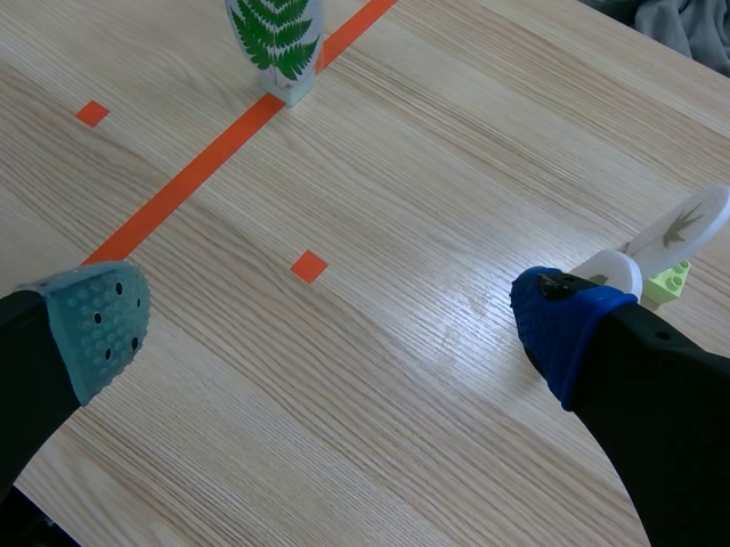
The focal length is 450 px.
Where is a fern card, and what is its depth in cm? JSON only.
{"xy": [277, 31], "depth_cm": 30.8}
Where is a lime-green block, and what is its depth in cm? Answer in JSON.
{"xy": [663, 287], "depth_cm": 31.6}
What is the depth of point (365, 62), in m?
0.398
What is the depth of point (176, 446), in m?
0.271
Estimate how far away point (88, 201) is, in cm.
32.4
